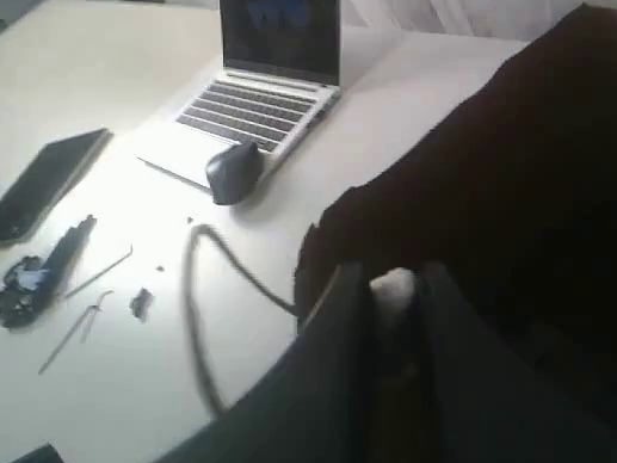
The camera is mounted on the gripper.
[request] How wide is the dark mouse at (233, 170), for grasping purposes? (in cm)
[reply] 7.9 centimeters
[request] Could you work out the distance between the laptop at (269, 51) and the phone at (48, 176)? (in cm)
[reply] 44.0 centimeters
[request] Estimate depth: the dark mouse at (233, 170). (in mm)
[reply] 734 millimeters
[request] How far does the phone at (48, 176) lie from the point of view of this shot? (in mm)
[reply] 997 millimeters
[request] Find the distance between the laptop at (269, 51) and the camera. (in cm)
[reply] 91.4 centimeters
